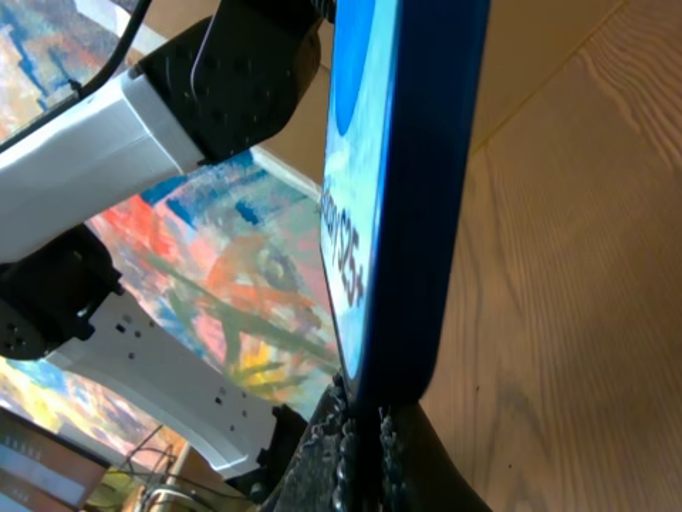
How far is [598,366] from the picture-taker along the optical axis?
35.4 cm

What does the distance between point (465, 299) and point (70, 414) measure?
1568mm

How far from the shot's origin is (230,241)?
41.10 inches

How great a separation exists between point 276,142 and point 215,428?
1.946 feet

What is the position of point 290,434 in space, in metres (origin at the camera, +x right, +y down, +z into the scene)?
(-0.048, 0.170, 0.441)

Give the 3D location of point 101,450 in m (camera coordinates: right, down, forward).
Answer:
(-0.780, 0.633, 1.517)

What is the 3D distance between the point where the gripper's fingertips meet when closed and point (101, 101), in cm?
20.7

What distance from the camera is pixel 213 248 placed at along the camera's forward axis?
106.2 cm

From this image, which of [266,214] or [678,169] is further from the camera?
[266,214]

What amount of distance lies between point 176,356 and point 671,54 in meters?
0.581

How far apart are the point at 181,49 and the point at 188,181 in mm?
807

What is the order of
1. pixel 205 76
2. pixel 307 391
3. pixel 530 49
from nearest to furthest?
1. pixel 205 76
2. pixel 530 49
3. pixel 307 391

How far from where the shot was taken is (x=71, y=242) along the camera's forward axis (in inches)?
13.48

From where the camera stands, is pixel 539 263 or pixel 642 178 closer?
pixel 642 178

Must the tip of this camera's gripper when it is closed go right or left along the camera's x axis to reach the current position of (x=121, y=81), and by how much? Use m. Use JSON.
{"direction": "left", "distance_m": 0.106}

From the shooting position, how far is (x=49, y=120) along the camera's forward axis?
25.3 cm

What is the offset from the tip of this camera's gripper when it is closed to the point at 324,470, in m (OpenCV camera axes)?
(-0.005, -0.004, -0.029)

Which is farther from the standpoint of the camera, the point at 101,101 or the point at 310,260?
the point at 310,260

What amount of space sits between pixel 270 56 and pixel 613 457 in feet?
1.076

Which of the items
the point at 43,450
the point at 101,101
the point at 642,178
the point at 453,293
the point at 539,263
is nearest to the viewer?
the point at 101,101

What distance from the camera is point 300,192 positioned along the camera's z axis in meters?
0.949

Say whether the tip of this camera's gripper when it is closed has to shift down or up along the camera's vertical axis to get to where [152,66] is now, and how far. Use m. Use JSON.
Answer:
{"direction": "up", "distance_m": 0.120}

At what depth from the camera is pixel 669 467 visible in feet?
0.894

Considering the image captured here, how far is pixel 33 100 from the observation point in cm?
91.6

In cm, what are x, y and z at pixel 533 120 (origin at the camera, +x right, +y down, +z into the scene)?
(28.7, -20.2, 67.5)

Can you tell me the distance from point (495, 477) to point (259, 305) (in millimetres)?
832

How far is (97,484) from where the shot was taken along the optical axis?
1.498 metres
